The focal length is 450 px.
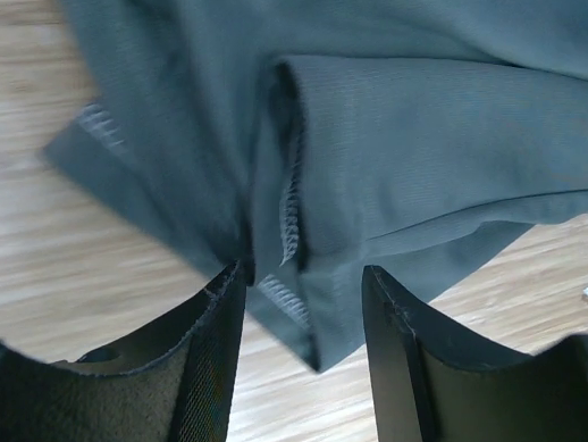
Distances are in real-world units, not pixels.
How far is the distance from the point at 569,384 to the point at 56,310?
153mm

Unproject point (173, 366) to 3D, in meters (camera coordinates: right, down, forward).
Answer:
(-0.019, 0.023, 0.071)

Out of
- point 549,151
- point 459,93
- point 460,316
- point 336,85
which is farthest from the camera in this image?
point 460,316

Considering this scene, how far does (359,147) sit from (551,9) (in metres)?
0.100

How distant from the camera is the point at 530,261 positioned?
8.54 inches

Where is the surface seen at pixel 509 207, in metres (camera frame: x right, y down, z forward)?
(0.090, -0.006, 0.181)

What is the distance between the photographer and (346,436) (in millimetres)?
215

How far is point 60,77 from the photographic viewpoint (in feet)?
0.423

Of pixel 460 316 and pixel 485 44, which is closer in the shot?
pixel 485 44

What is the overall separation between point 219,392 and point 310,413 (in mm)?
108

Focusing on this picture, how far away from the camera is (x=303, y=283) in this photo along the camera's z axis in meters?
0.169

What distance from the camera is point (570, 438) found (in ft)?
0.130

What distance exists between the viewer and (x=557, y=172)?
0.183 m

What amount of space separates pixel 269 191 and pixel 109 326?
0.243 feet

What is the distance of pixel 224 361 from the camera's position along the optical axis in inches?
4.47

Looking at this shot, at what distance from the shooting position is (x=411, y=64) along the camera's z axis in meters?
0.147

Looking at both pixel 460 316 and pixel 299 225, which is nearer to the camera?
pixel 299 225

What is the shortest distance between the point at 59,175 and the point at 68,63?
33 millimetres

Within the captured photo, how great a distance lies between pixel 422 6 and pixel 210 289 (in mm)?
113

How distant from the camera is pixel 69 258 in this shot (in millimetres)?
146

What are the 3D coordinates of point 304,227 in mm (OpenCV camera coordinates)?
(4, 2, 151)

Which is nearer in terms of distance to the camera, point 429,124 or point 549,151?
point 429,124

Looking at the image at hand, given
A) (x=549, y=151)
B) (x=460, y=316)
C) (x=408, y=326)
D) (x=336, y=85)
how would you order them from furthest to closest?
(x=460, y=316) → (x=549, y=151) → (x=336, y=85) → (x=408, y=326)
